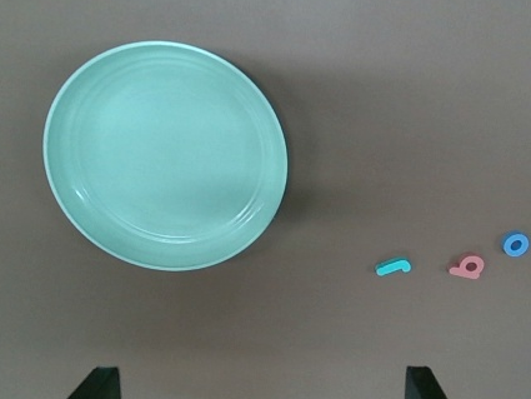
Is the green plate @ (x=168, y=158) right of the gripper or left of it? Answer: left
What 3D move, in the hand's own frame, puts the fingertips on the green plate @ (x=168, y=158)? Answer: Left 10.0 centimeters / up 7.1 centimeters / forward 26.1 centimeters
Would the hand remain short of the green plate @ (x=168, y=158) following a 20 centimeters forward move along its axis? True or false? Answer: True
